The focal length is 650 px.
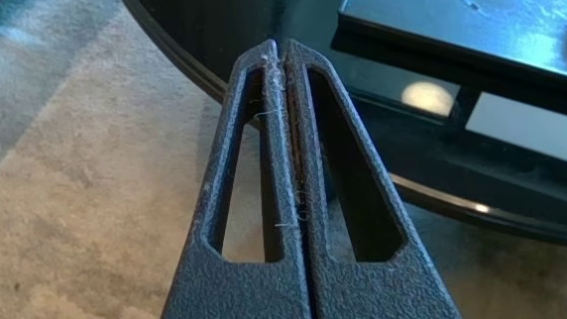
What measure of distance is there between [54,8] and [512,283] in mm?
908

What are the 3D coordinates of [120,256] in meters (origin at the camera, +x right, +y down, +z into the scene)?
(-0.225, 0.132, 0.882)

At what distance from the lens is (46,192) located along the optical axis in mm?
936

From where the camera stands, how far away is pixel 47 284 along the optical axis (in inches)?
33.34

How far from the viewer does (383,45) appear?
544 millimetres

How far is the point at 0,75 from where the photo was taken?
1.07 metres

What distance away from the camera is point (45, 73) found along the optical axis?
3.549 ft

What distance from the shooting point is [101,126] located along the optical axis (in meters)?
1.02

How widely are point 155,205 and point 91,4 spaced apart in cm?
47.8

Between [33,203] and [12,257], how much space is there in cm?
8.8

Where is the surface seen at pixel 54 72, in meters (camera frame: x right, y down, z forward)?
(-0.399, -0.149, 1.083)

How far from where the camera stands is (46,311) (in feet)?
2.70

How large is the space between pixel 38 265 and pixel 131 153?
22.2cm

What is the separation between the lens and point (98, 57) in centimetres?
111.3

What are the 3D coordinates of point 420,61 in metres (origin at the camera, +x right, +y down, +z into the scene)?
(0.111, -0.080, 0.536)

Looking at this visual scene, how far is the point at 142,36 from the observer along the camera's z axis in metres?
1.15

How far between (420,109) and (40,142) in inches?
27.30
